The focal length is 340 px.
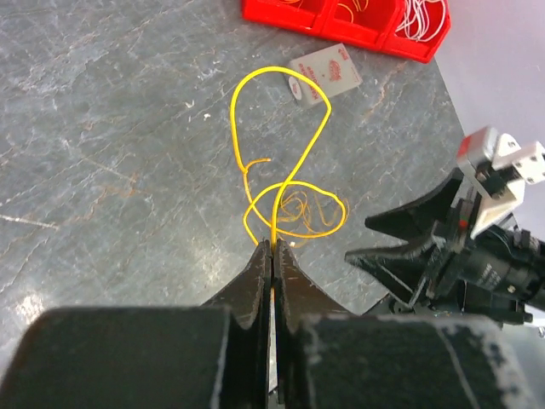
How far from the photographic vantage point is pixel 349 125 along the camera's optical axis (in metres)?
0.53

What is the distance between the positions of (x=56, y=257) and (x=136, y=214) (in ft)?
0.29

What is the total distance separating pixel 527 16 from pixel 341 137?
1.271 ft

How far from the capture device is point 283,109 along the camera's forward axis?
47.8 centimetres

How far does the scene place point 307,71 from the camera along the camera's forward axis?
18.60 inches

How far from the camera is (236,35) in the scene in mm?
457

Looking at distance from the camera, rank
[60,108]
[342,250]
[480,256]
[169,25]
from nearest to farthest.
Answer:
[480,256]
[60,108]
[169,25]
[342,250]

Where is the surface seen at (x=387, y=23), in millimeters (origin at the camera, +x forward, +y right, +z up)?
(516, 171, 283)

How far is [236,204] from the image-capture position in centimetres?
42.9

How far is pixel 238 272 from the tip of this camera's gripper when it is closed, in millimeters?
283

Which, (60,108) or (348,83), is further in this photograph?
(348,83)

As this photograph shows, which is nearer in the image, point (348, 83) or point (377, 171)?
point (348, 83)

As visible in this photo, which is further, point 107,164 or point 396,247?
point 107,164

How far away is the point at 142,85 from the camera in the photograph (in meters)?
0.39

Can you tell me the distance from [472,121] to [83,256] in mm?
725

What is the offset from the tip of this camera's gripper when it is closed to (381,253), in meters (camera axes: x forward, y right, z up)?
(0.168, 0.101, -0.026)

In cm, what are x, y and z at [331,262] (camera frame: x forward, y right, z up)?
(48.6, 7.8, -8.3)

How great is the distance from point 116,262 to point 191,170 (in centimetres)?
13.4

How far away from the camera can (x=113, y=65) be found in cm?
37.9

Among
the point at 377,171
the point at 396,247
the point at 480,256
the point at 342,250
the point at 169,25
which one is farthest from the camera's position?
the point at 377,171

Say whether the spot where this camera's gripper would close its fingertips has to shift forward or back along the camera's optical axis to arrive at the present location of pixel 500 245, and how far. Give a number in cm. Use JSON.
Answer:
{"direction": "forward", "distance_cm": 12.6}

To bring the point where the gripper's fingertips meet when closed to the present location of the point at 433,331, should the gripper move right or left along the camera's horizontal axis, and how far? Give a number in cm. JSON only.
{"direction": "right", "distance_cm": 1.8}

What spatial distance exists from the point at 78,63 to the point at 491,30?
676 mm

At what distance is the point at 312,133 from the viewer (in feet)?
1.63

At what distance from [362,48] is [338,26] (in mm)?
93

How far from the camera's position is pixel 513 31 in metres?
0.58

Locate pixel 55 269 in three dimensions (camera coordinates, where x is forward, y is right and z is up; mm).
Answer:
(332, -223, -65)
